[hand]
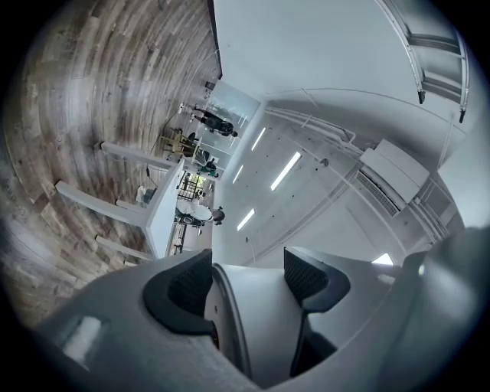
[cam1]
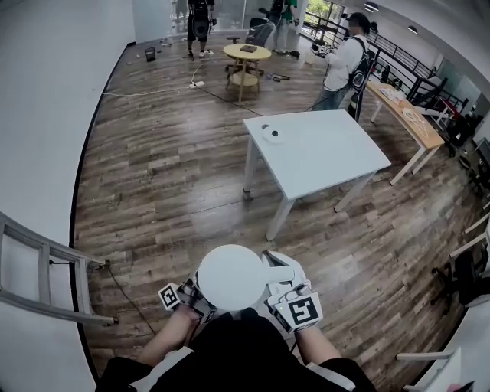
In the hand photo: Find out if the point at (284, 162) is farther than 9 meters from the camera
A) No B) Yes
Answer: A
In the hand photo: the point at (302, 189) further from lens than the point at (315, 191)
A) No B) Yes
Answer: B
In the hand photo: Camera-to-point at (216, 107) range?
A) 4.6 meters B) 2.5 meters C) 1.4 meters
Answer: A
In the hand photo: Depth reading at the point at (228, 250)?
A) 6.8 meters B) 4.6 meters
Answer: B
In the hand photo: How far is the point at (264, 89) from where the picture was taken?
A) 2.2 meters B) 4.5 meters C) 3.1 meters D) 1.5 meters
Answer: C
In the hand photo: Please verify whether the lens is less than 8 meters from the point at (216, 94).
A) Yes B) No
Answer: A
